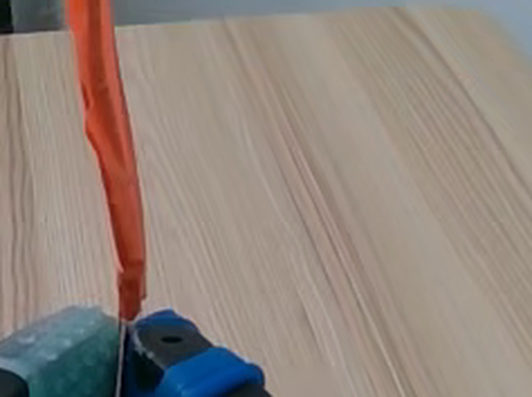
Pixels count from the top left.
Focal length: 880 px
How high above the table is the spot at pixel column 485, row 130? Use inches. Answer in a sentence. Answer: It's 0.0 inches up.
